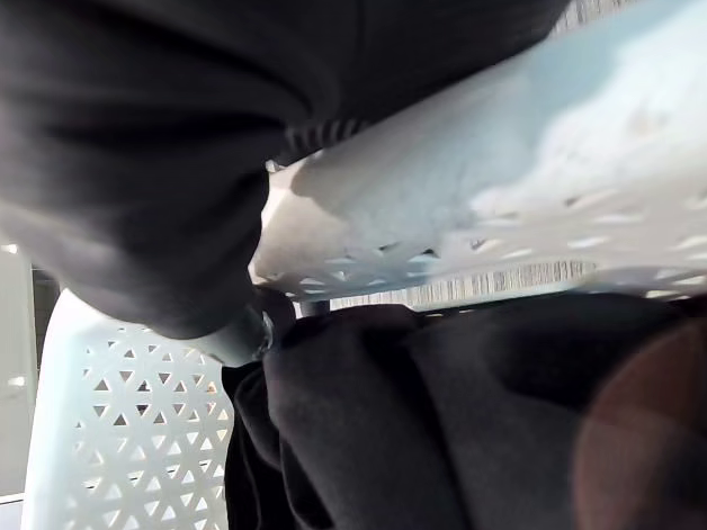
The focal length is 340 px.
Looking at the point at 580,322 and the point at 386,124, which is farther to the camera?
the point at 580,322

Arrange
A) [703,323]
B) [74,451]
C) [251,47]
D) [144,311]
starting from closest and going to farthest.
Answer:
[251,47] → [144,311] → [703,323] → [74,451]

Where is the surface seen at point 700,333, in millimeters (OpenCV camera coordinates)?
(85, 17, 84)

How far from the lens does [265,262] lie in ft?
0.321

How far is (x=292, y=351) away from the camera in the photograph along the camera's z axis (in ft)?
0.324

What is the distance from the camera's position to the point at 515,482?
0.080 meters

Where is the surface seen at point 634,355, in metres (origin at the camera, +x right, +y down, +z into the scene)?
(0.070, 0.023, 0.086)

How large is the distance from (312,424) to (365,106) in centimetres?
7.7

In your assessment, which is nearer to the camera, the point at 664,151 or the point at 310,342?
the point at 664,151

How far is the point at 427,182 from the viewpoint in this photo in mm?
67

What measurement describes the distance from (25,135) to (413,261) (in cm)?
7.1

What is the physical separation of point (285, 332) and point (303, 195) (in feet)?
0.144

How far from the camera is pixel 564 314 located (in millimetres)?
92

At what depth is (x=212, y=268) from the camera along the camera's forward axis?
6.1 centimetres

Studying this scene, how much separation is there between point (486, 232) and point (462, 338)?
0.120ft

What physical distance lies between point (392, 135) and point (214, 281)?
0.145 ft

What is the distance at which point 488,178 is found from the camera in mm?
62

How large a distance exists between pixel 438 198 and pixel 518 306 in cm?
4.7

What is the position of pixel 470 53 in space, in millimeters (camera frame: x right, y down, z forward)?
(18, -33, 54)

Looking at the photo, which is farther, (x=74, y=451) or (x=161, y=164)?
(x=74, y=451)

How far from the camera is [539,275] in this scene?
0.285 feet

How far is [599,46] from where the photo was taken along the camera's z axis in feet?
0.165

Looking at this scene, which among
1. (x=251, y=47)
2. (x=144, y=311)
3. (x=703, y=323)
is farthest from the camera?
(x=703, y=323)
